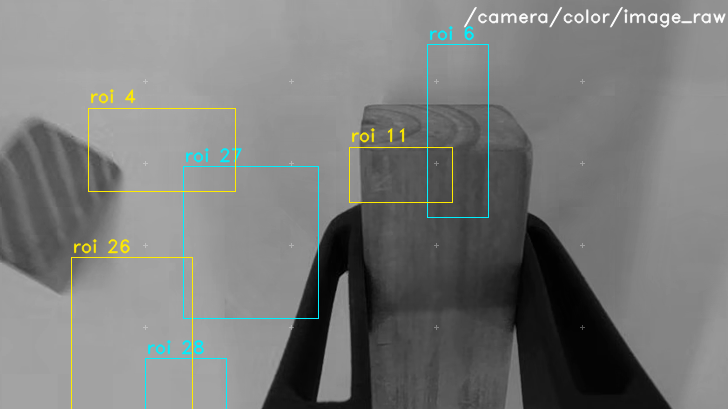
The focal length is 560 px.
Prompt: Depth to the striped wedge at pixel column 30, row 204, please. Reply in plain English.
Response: Roughly 148 millimeters.

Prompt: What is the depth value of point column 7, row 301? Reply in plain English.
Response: That's 178 millimeters.

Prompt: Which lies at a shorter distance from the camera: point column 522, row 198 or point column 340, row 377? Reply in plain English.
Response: Point column 522, row 198, I think.

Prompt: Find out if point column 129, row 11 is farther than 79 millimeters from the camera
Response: Yes

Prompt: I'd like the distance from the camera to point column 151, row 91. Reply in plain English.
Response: 146 millimeters or so.

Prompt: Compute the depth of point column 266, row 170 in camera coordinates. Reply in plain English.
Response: That's 151 millimeters.

